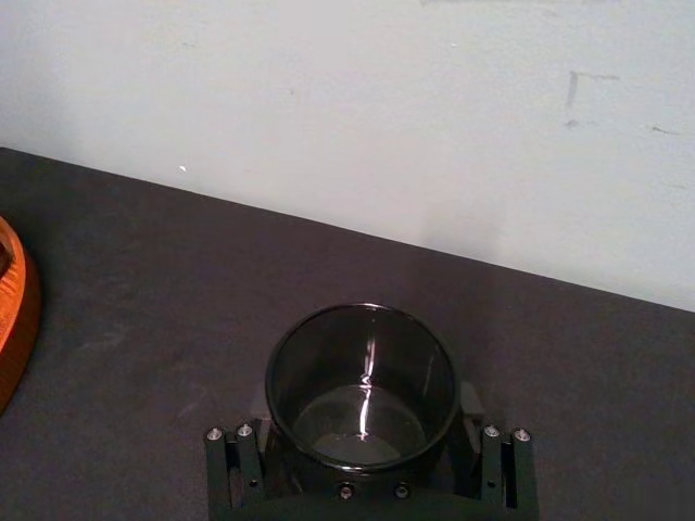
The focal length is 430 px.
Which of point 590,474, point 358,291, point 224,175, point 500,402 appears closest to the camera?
point 590,474

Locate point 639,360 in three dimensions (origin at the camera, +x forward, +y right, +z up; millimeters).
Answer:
(229, 156, -51)

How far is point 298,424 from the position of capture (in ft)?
0.59

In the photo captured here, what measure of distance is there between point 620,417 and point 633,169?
0.416 feet

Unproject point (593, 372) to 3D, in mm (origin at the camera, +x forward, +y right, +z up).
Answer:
(223, 128, -55)

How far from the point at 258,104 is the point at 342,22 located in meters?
0.08

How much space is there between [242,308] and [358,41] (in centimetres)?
16.3

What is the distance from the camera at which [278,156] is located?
294mm

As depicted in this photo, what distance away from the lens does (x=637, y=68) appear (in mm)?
195

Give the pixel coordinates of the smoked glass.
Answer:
(361, 380)

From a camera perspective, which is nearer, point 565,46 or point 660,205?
point 565,46

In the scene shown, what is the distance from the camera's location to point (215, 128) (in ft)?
0.98

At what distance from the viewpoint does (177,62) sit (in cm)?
27.5

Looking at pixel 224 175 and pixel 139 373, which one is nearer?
pixel 139 373

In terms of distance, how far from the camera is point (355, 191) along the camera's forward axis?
0.954ft

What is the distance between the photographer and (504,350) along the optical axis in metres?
0.23

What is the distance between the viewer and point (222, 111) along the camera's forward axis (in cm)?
28.7

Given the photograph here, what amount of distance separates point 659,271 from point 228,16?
295 mm
